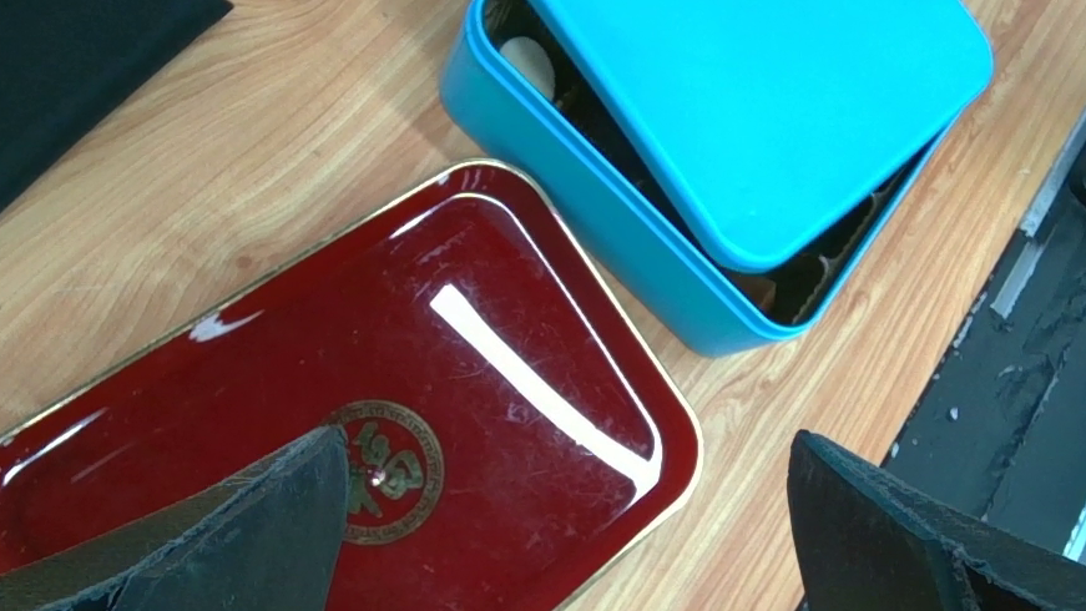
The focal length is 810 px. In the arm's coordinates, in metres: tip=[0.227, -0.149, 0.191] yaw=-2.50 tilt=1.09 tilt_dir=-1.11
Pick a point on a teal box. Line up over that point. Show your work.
Teal box: at (723, 55)
Where the gripper would land: (422, 479)
Gap right in the image ~ 0.101 m
Gap up in the image ~ 0.163 m
Image right, in the arm's axes = (cos(yaw), sin(yaw)) = (cos(-2.50), sin(-2.50)) = (-0.801, -0.598)
Image up, in the arm's axes = (-sin(yaw), cos(yaw)) = (0.598, -0.801)
Move = gap right * image right + gap up * image up = 0.101 * (-0.801, -0.598) + 0.163 * (0.598, -0.801) = (0.017, -0.191) m
New position = tip + move = (0.227, -0.149) + (0.017, -0.191) = (0.244, -0.340) m
Distance to move = sqrt(0.017**2 + (-0.191)**2) = 0.192 m
Lined up before the move (within 0.02 m)? 0.192 >= 0.02, so no
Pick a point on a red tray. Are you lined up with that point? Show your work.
Red tray: at (440, 336)
Where the gripper would land: (422, 479)
Gap right in the image ~ 0.006 m
Gap up in the image ~ 0.058 m
Image right, in the arm's axes = (cos(yaw), sin(yaw)) = (cos(-2.50), sin(-2.50)) = (-0.801, -0.598)
Image up, in the arm's axes = (-sin(yaw), cos(yaw)) = (0.598, -0.801)
Move = gap right * image right + gap up * image up = 0.006 * (-0.801, -0.598) + 0.058 * (0.598, -0.801) = (0.030, -0.050) m
New position = tip + move = (0.227, -0.149) + (0.030, -0.050) = (0.257, -0.199) m
Distance to move = sqrt(0.030**2 + (-0.050)**2) = 0.058 m
Lined up (within 0.02 m)? 0.058 >= 0.02, so no
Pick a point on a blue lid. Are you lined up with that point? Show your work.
Blue lid: at (773, 39)
Where the gripper would land: (422, 479)
Gap right in the image ~ 0.123 m
Gap up in the image ~ 0.175 m
Image right, in the arm's axes = (cos(yaw), sin(yaw)) = (cos(-2.50), sin(-2.50)) = (-0.801, -0.598)
Image up, in the arm's axes = (-sin(yaw), cos(yaw)) = (0.598, -0.801)
Move = gap right * image right + gap up * image up = 0.123 * (-0.801, -0.598) + 0.175 * (0.598, -0.801) = (0.006, -0.214) m
New position = tip + move = (0.227, -0.149) + (0.006, -0.214) = (0.233, -0.363) m
Distance to move = sqrt(0.006**2 + (-0.214)**2) = 0.214 m
Lined up (within 0.02 m)? 0.214 >= 0.02, so no
